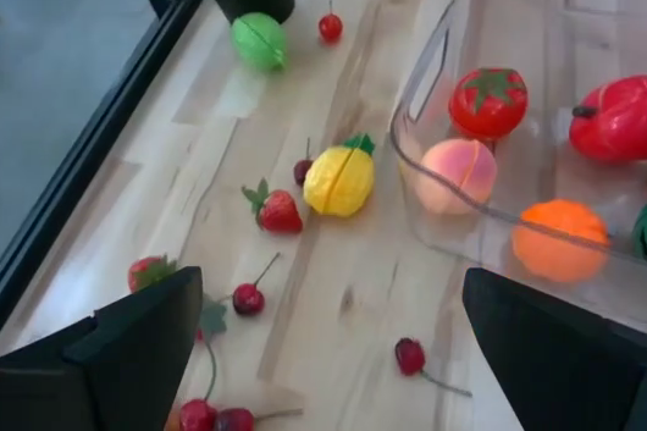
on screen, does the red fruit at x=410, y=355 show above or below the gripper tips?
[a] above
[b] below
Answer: b
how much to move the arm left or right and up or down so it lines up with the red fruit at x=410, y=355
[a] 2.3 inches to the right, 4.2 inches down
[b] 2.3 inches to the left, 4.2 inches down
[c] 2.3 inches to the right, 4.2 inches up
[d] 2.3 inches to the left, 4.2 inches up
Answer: a
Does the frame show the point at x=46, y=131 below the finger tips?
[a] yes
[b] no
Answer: b
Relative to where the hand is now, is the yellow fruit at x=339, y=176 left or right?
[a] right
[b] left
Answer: a
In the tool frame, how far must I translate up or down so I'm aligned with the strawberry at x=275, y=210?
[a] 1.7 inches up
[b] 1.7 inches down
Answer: b
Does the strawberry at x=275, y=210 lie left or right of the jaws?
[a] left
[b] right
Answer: a
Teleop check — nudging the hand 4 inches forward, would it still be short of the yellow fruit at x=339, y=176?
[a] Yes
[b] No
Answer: a
